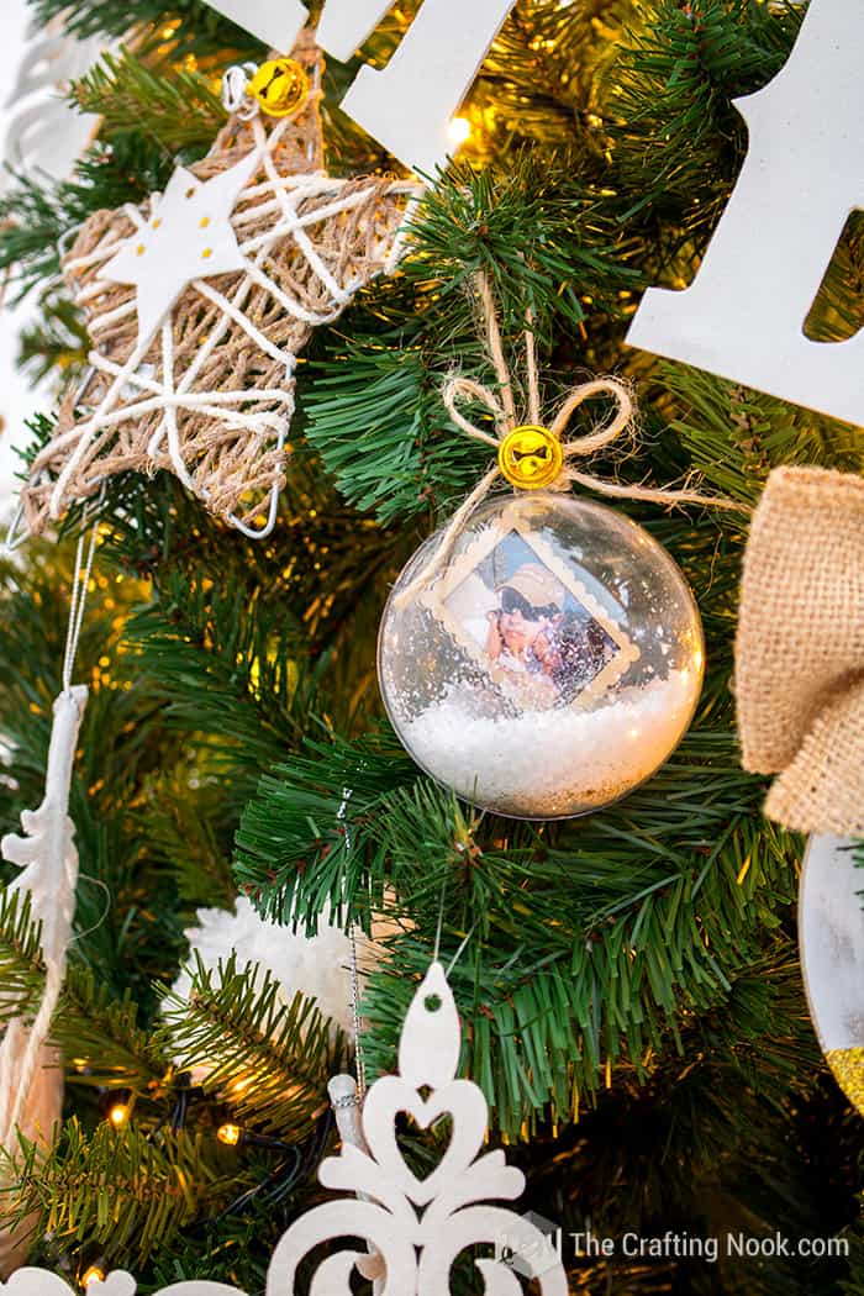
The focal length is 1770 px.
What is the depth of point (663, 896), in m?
0.396
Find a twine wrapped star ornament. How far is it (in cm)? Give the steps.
Position in the image: (216, 314)
Edge pixels: (33, 532), (317, 53)
Apparent span = sqrt((317 - 33)^2 + (532 - 53)^2) = 557 px
Actual span ≈ 13.7 cm
Depth = focal length * actual span / apparent span = 1770 * 13.7 / 557 = 43.5 cm
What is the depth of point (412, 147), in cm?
42.0
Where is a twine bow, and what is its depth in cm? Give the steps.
Position in the image: (556, 426)
Edge pixels: (447, 411), (744, 504)
Apparent span = sqrt((744 - 447)^2 + (504 - 411)^2) = 311 px
Actual span ≈ 7.0 cm
Depth = focal length * actual span / apparent span = 1770 * 7.0 / 311 = 39.8 cm
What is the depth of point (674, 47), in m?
0.388
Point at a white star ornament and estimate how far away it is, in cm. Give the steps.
Position in the image: (182, 241)
Edge pixels: (140, 344), (257, 151)
Apparent span = sqrt((257 - 140)^2 + (344 - 151)^2) = 226 px
Actual span ≈ 5.7 cm
Depth = focal length * actual span / apparent span = 1770 * 5.7 / 226 = 44.6 cm
